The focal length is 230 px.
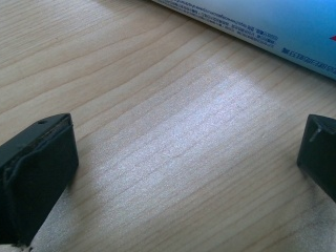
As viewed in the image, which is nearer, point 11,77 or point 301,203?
point 301,203

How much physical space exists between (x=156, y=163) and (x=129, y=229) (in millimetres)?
28

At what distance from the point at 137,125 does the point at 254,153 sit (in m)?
0.055

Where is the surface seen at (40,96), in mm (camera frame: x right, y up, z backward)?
(-61, 14, -111)

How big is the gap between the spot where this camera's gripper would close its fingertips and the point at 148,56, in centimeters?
4.6

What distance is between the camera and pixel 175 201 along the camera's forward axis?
0.305 feet

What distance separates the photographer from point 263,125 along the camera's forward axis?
106 mm

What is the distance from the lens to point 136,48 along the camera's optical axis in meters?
0.122

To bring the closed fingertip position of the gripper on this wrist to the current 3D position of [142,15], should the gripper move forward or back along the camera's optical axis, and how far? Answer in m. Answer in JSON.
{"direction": "forward", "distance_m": 0.020}

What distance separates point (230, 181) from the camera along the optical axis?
0.096 m

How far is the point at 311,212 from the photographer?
92 mm

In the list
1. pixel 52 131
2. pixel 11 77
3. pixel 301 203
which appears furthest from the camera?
pixel 11 77

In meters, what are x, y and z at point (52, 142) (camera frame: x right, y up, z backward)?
(-0.035, -0.005, -0.070)

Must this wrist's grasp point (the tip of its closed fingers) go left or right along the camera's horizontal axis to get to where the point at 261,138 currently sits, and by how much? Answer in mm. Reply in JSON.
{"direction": "right", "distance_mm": 30}

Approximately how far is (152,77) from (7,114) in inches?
2.76

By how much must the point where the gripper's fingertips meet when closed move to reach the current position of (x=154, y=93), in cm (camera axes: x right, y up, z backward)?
(-1.9, 1.8, 0.0)

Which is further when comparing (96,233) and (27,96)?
(27,96)

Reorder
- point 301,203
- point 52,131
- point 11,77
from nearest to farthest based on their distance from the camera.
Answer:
1. point 52,131
2. point 301,203
3. point 11,77

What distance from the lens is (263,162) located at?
0.099m

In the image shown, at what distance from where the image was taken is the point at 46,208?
6.8 centimetres

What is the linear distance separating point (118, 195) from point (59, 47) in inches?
3.32

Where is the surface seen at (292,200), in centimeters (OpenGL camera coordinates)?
(5.2, -3.1, -9.4)

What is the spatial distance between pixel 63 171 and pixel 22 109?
5.1 centimetres

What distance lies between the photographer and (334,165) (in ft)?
0.232

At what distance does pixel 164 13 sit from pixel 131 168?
9.2 centimetres

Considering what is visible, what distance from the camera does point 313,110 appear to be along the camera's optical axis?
0.358ft

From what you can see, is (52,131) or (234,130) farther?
(234,130)
